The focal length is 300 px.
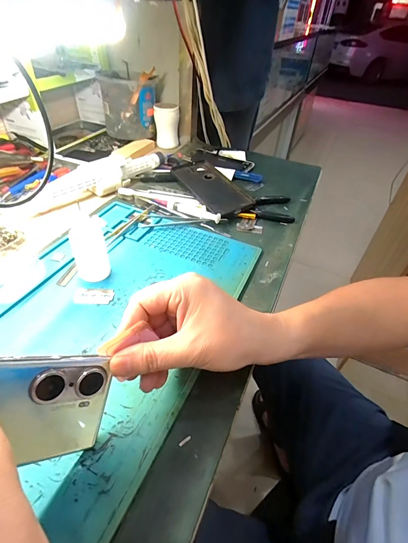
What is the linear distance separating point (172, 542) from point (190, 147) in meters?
0.65

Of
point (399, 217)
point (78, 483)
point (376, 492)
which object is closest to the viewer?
point (78, 483)

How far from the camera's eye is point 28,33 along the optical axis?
19.32 inches

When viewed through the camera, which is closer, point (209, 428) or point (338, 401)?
point (209, 428)

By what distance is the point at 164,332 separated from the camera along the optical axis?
0.25 meters

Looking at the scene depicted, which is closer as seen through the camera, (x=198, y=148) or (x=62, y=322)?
(x=62, y=322)

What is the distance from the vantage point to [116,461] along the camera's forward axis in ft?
0.71

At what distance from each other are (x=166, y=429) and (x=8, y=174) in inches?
19.30

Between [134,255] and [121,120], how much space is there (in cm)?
38.8

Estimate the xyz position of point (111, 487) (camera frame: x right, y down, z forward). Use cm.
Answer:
(-6.3, 14.9, 20.6)

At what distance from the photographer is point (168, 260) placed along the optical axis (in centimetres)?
38.8

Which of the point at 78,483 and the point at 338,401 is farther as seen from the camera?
the point at 338,401

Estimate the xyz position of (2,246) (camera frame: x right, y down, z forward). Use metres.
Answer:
(-0.259, -0.032, 0.385)

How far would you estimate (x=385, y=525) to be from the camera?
281mm

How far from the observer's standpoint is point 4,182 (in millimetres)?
504

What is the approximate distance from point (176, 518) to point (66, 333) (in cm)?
18.1

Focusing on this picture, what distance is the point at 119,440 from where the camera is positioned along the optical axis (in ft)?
0.75

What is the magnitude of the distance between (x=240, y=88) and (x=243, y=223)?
38.1 centimetres

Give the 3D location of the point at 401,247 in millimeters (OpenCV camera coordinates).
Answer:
(579, -71, 877)

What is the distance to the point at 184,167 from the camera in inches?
21.66

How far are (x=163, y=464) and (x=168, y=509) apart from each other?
2.7 cm

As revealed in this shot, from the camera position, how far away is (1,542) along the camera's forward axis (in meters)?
0.11

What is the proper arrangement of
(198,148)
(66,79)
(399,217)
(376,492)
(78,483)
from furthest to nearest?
1. (399,217)
2. (198,148)
3. (66,79)
4. (376,492)
5. (78,483)
